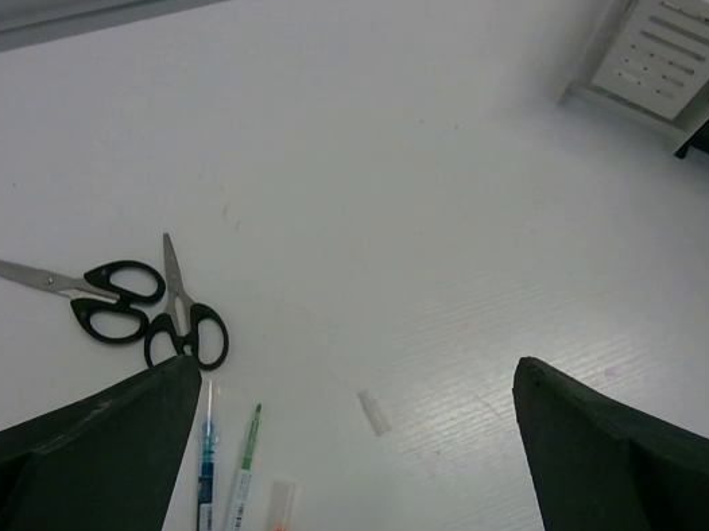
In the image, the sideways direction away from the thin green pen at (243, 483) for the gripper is right.
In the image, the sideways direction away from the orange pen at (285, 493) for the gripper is right.
